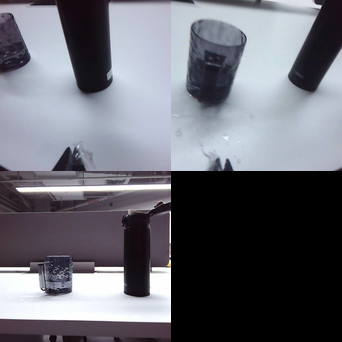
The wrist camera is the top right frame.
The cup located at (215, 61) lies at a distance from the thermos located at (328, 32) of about 205 millimeters.
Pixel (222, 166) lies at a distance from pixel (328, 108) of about 238 millimeters.
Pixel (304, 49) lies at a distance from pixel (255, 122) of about 173 millimeters.
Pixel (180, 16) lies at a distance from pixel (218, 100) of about 316 millimeters.
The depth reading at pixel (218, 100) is 304 millimeters.
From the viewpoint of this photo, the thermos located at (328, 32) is 349 millimeters away.
